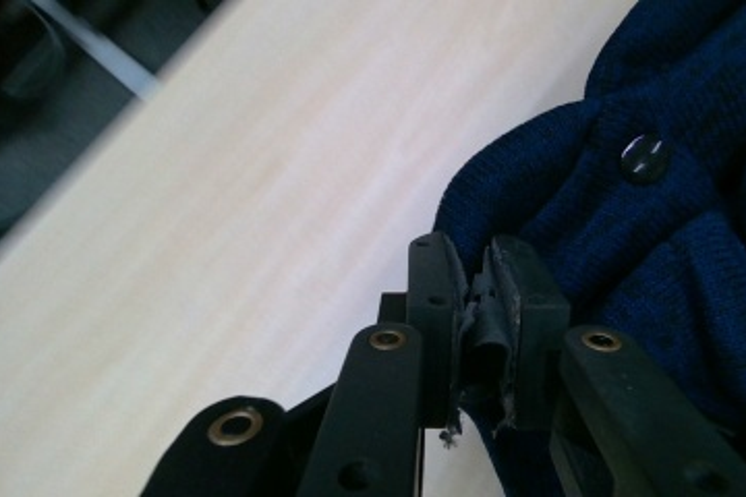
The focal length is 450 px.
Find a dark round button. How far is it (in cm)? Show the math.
Location: (645, 158)
Edges: (627, 176), (663, 140)
Size in pixels = √((663 - 627)² + (176 - 140)²) = 51 px
Real size ≈ 1.1 cm
Distance = focal length · real size / size in pixels = 450 · 1.1 / 51 = 9.7 cm
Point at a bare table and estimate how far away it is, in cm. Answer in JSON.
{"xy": [247, 208], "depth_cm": 23.3}
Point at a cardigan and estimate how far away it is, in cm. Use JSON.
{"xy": [715, 239], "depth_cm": 10.0}
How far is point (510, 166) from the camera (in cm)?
10.7
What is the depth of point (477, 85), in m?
0.229
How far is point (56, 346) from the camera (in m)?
0.229
